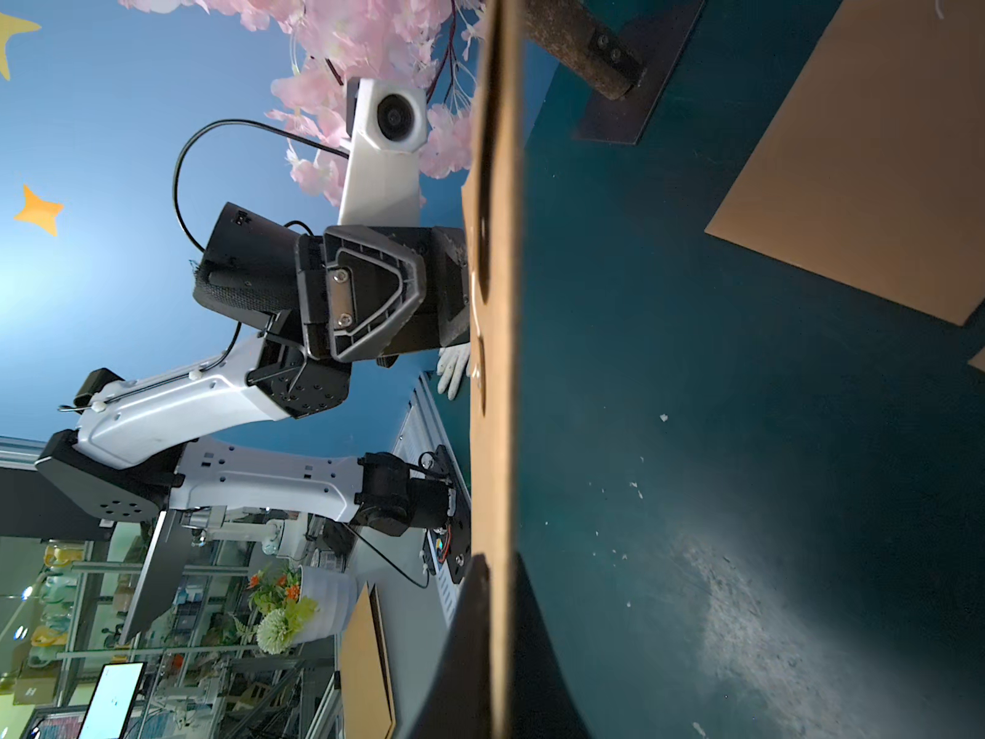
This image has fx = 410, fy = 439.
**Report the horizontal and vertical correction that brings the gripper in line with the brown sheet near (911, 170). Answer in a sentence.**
Translate 24.7 cm to the right and 6.4 cm up.

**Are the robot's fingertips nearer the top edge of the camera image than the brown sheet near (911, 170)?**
No.

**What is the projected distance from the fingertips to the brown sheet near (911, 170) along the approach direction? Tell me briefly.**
Still 19.9 cm.

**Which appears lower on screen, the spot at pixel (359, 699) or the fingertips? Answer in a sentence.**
In the picture, the spot at pixel (359, 699) appears lower than the fingertips.

